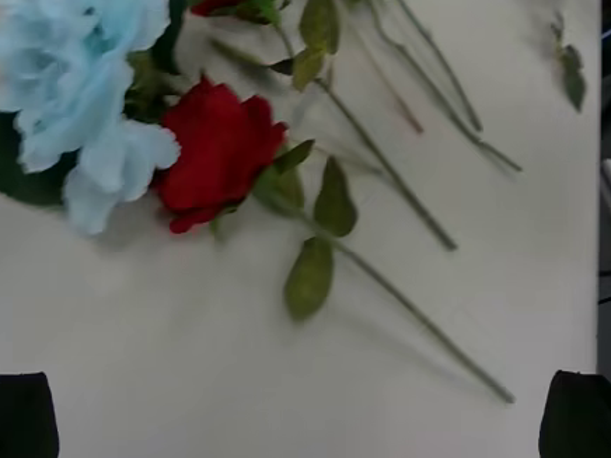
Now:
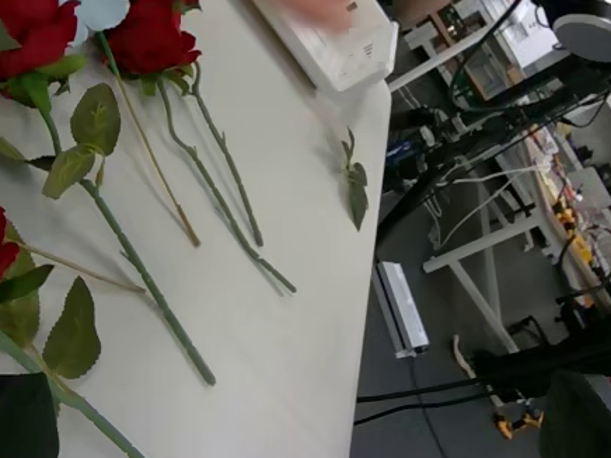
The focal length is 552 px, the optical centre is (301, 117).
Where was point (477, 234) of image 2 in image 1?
out of view
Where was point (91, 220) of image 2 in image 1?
[328, 114]
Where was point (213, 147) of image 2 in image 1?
[421, 43]
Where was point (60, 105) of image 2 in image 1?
[286, 17]
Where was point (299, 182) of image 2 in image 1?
[509, 69]
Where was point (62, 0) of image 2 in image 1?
out of view
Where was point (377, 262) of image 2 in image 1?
[600, 160]
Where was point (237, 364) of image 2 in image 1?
[474, 234]
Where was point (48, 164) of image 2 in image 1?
[286, 67]
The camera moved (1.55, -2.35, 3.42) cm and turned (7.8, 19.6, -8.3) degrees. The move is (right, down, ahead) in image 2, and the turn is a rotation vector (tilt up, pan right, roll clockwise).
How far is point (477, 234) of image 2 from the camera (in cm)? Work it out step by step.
In image 1: out of view, so can't triangulate
Estimated depth: about 374.0 cm
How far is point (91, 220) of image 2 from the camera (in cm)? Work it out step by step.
In image 1: (328, 114)
Lens distortion: small
With the camera's turn undone = (328, 114) rotated by (-7.8, -19.6, 8.3) degrees = (129, 181)
Parallax in y = 181 - 220 = -39 px
Pixels from centre = 181 - 117 = 64 px
Depth = (focal length * move down - pixels from centre * move ahead) / parallax = (552 * (-2.35) - 64 * 3.42) / (-39) = (-1297.2 - 218.88) / (-39) = -1516.08 / (-39) = 38.9 cm
